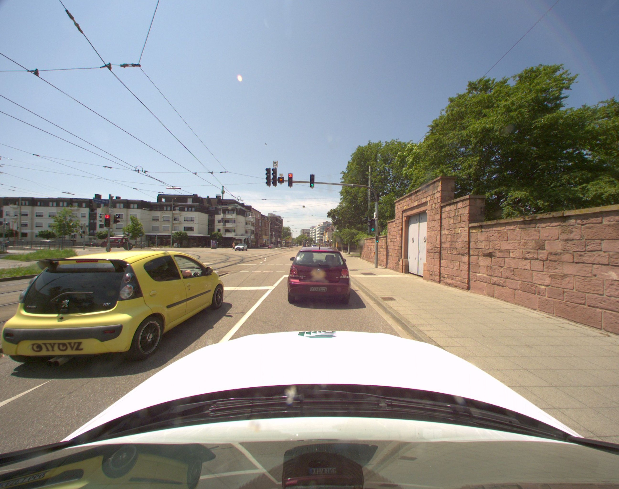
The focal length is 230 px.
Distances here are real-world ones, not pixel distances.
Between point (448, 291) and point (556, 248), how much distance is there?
9.40 ft

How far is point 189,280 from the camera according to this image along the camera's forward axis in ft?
13.9

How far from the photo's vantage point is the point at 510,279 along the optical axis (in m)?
5.45

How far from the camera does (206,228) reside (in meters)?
70.9

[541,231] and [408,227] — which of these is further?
[408,227]

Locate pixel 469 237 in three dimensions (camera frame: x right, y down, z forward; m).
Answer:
(4.62, -0.17, 6.88)

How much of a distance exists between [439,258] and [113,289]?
29.5 ft

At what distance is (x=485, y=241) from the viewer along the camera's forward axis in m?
6.23

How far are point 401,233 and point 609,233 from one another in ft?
28.4

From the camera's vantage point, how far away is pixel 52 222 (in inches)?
2447

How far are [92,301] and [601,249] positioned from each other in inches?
293

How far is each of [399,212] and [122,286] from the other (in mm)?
11994

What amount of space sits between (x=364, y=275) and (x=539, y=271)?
6.71m

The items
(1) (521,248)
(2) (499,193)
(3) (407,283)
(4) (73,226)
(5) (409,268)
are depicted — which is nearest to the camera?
(1) (521,248)

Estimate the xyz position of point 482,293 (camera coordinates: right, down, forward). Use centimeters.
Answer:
(462, 135, 635)

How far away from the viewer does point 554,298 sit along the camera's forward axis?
4430mm

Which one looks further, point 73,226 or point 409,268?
point 73,226

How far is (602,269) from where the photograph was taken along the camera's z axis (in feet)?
12.2

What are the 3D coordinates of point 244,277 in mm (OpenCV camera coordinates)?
(-3117, 1537, 10464)

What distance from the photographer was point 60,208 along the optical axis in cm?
6164

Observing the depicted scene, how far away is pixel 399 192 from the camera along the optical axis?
23.7 meters

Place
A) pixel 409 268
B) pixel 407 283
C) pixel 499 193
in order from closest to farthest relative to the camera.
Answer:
pixel 407 283 < pixel 409 268 < pixel 499 193

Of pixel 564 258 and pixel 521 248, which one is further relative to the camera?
pixel 521 248
